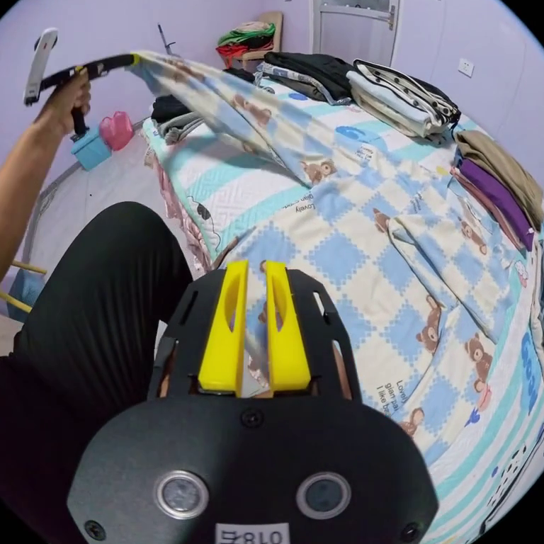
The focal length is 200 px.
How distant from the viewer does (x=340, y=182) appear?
331 millimetres

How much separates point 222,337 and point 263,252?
213 millimetres

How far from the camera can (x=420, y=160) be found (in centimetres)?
38.8

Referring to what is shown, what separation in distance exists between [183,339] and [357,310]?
21.7 cm

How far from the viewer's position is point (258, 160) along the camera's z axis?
0.342 metres

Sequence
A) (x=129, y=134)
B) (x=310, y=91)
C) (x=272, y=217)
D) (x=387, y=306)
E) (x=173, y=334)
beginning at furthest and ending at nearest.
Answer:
(x=129, y=134)
(x=310, y=91)
(x=272, y=217)
(x=387, y=306)
(x=173, y=334)

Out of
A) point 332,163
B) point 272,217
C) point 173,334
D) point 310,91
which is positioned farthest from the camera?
point 310,91

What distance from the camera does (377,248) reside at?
26.1cm

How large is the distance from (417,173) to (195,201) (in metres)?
0.495

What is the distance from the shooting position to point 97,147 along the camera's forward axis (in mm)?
1214

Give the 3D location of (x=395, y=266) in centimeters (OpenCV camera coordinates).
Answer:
(17.0, -0.6, 24.7)

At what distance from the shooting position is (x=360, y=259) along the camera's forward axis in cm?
25.7

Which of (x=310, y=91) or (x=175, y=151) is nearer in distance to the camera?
(x=175, y=151)

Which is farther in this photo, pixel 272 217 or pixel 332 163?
pixel 332 163

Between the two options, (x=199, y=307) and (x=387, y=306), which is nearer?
(x=199, y=307)

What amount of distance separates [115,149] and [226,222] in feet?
7.082

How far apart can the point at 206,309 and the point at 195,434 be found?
51 millimetres

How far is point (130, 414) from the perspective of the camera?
0.040 meters

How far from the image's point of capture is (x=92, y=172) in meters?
1.295

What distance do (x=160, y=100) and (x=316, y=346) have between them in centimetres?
69.7

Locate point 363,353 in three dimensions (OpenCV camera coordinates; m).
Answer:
(0.111, 0.097, 0.217)

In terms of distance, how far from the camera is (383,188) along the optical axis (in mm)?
337

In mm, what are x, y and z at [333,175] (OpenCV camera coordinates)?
(118, -179, 339)
